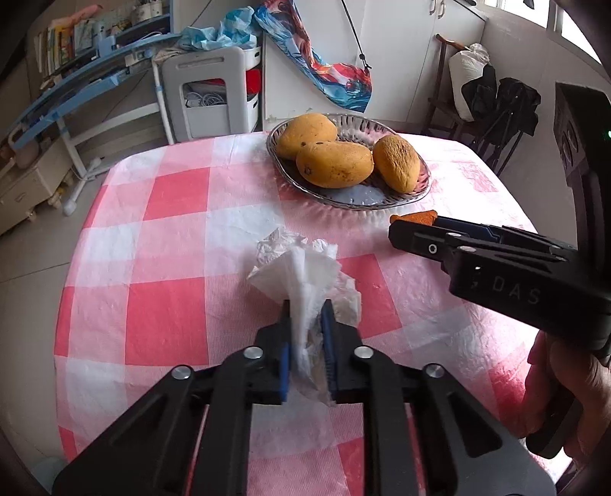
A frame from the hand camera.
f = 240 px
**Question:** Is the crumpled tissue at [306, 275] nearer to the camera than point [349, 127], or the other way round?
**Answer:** the crumpled tissue at [306, 275]

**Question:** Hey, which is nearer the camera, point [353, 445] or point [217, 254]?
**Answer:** point [353, 445]

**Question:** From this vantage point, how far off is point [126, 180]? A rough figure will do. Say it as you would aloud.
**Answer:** one hundred seventy-six millimetres

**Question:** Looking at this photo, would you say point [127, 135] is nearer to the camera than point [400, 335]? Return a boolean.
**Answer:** false

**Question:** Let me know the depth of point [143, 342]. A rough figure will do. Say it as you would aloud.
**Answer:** one hundred four millimetres

